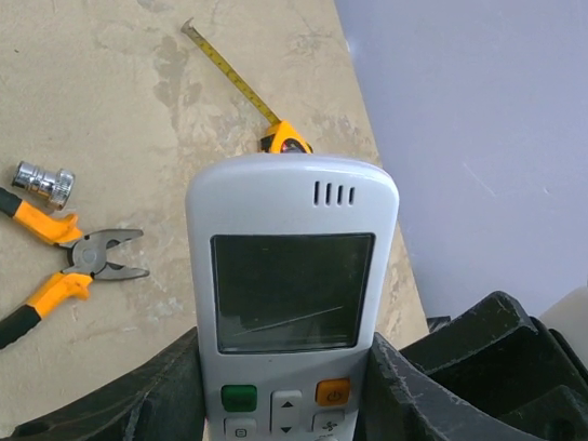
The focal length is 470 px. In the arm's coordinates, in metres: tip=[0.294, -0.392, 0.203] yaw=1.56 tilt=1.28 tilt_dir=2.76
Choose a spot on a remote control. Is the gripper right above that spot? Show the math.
Remote control: pixel (292, 281)
Spot straight below the gripper: (45, 359)
Gap right in the picture ~ -0.030 m, after correcting for the viewing angle (in raw pixels, the point is right of the landing spot)
Gap up in the picture ~ 0.010 m
Picture right, in the arm's axes = (cos(yaw), sin(yaw)) = (cos(1.56), sin(1.56)) = (0.011, 1.000)
Picture up, in the arm's axes = (-sin(yaw), cos(yaw)) = (-1.000, 0.011)
Move = gap right * picture right + gap up * picture up = -0.030 * (0.011, 1.000) + 0.010 * (-1.000, 0.011) = (-0.010, -0.030) m
Target = tip + move = (0.294, -0.392) + (-0.010, -0.030) = (0.284, -0.422) m
Length of the move = sqrt((-0.010)**2 + (-0.030)**2) = 0.032 m
Lined up (within 0.02 m)? 0.032 >= 0.02, so no
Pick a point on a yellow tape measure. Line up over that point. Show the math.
Yellow tape measure: pixel (284, 135)
Spot straight below the gripper: (45, 359)
Gap right in the picture ~ 0.167 m
Gap up in the picture ~ 0.206 m
Picture right, in the arm's axes = (cos(yaw), sin(yaw)) = (cos(1.56), sin(1.56)) = (0.011, 1.000)
Picture up, in the arm's axes = (-sin(yaw), cos(yaw)) = (-1.000, 0.011)
Move = gap right * picture right + gap up * picture up = 0.167 * (0.011, 1.000) + 0.206 * (-1.000, 0.011) = (-0.204, 0.169) m
Target = tip + move = (0.294, -0.392) + (-0.204, 0.169) = (0.090, -0.223) m
Length of the move = sqrt((-0.204)**2 + 0.169**2) = 0.265 m
Already lined up (within 0.02 m)? 0.265 >= 0.02, so no
